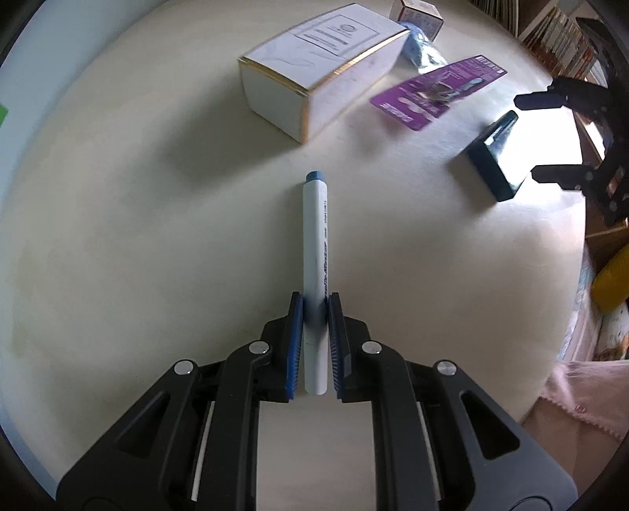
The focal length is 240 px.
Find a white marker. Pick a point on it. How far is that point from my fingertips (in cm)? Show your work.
Where the fingertips would meet: at (314, 310), depth ≈ 13.1 cm
White marker: at (315, 236), depth ≈ 11.7 cm
Forward = object depth - fingertip depth = 11.7 - 13.1 = -1.4 cm
Right of the fingertips ≈ 0.1 cm
Down from the fingertips ≈ -4.0 cm
Distance = √(forward² + right² + down²) = √((-1.4)² + 0.1² + (-4.0)²) = 4.2 cm
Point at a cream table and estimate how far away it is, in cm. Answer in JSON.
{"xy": [138, 236], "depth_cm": 11.4}
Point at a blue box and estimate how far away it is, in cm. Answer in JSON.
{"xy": [491, 169], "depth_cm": 12.7}
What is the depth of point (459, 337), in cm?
12.3
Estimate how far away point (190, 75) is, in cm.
13.1
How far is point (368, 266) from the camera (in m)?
0.124
